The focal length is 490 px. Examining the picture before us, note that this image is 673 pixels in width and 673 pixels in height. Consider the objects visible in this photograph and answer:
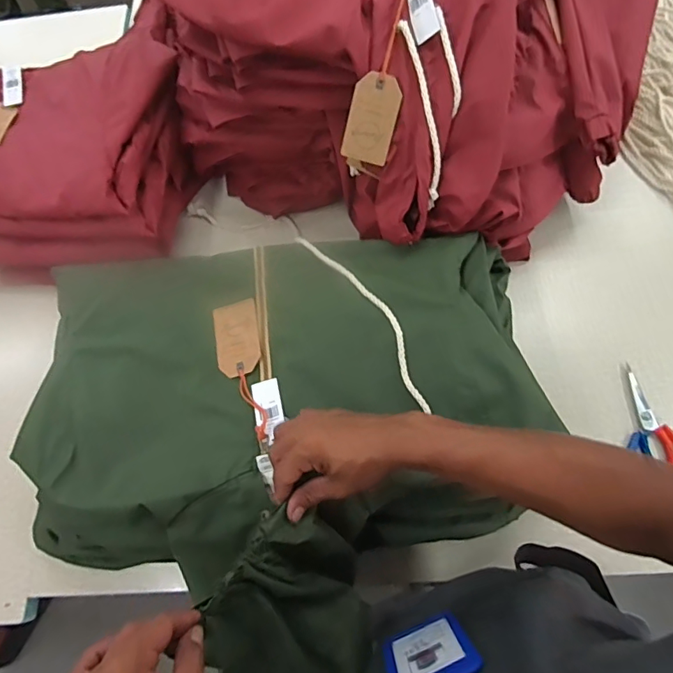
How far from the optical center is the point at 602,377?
68.6cm

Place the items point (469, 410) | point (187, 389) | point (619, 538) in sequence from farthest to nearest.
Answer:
point (187, 389) → point (469, 410) → point (619, 538)

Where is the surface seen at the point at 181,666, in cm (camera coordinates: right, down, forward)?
(-11.4, 24.2, 36.1)

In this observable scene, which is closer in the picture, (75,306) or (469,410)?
(469,410)

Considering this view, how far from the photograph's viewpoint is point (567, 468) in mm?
378

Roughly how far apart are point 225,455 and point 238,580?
0.521 feet

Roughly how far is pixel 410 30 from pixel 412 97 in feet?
0.236

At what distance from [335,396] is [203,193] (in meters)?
0.485

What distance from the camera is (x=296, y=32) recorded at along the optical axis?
558 mm

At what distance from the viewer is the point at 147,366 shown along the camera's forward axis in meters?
0.611

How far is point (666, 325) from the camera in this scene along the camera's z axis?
712 mm

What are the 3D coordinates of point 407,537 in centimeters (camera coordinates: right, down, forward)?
(8.0, 22.9, 55.7)

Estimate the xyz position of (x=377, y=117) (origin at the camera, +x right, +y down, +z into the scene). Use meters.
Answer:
(0.050, -0.268, 0.593)

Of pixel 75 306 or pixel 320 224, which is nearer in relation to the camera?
pixel 75 306

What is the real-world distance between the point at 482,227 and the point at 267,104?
1.083 ft

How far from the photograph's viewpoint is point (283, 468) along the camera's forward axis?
0.442m

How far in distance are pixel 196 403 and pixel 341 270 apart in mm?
244

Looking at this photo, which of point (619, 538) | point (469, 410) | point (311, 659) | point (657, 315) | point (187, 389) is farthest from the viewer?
point (657, 315)

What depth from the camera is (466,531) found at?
0.559 meters

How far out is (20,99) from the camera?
31.85 inches

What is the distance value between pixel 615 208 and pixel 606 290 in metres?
0.147

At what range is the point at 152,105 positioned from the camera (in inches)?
27.97
